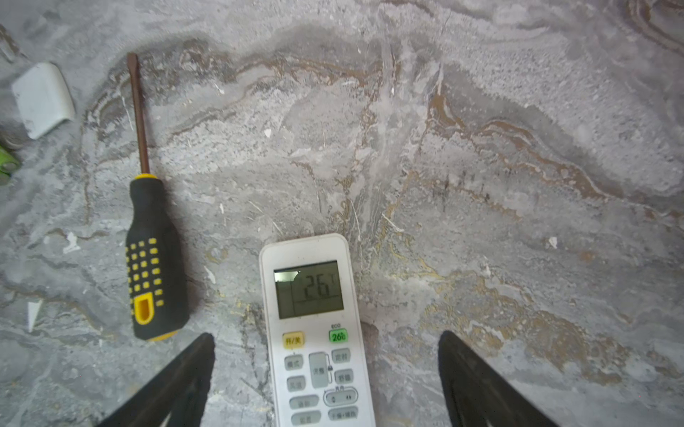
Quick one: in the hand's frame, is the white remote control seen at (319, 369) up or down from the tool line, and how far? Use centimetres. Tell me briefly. About 5.1 centimeters down.
